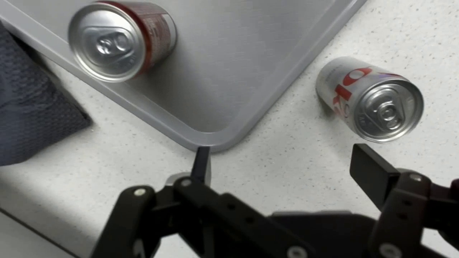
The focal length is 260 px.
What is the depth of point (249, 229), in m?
0.078
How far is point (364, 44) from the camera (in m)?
0.284
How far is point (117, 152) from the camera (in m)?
0.344
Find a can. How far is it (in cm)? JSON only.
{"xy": [344, 86], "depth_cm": 22.7}
